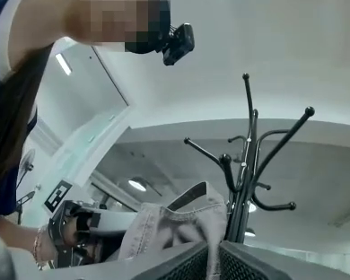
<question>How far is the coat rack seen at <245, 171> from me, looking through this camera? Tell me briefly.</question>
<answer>The depth is 29 cm.</answer>
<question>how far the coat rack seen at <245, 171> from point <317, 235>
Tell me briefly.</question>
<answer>664 cm or so.</answer>
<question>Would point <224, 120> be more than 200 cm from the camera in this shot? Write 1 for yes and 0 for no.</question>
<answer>0</answer>
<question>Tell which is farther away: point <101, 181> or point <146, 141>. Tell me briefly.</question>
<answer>Point <101, 181> is deeper.</answer>
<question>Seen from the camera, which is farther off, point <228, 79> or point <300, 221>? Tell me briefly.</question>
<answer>Point <300, 221> is further.</answer>
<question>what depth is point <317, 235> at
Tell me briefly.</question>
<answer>Roughly 248 cm from the viewpoint.</answer>
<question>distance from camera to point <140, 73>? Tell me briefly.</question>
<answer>Maybe 186 cm.</answer>
